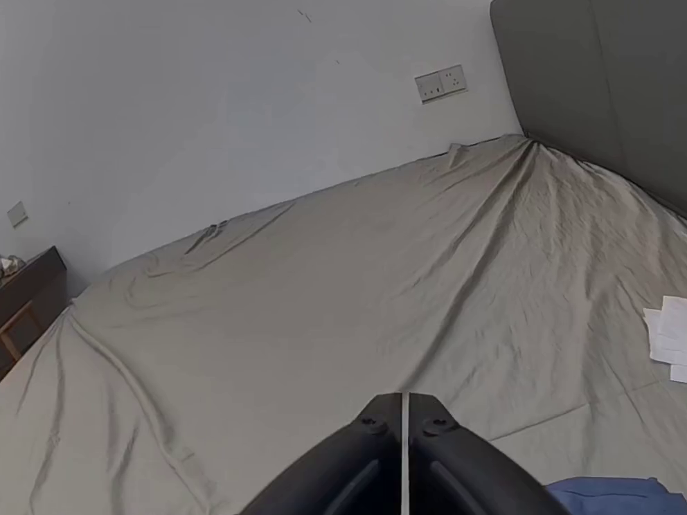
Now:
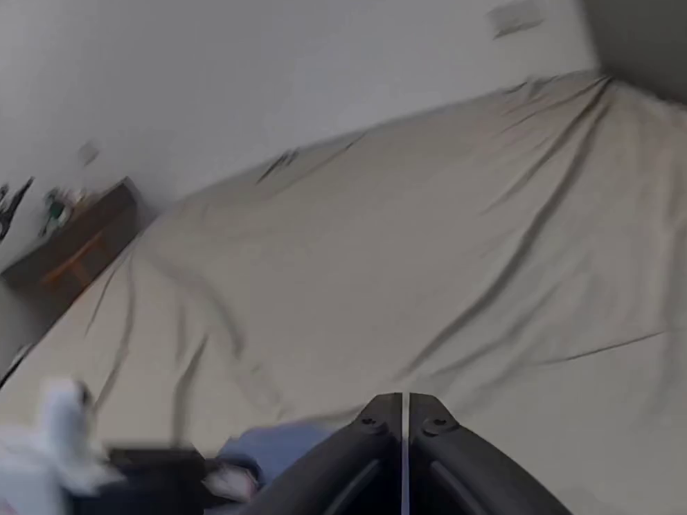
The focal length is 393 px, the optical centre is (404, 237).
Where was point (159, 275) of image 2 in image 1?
[89, 351]
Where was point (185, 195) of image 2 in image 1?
[114, 265]
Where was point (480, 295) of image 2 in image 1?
[405, 377]
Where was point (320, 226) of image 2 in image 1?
[247, 305]
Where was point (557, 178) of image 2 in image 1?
[479, 251]
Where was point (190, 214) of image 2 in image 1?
[119, 287]
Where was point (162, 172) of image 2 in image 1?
[91, 240]
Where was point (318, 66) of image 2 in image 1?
[246, 137]
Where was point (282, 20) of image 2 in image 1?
[210, 89]
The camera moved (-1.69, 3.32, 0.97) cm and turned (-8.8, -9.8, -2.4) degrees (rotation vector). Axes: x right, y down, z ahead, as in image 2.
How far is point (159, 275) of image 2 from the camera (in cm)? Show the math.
In image 1: (89, 351)
Lens distortion: too large to triangulate
Depth by eye ≈ 98.1 cm
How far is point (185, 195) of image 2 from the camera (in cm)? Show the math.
In image 1: (114, 265)
Lens distortion: too large to triangulate
Depth by eye ≈ 177.6 cm
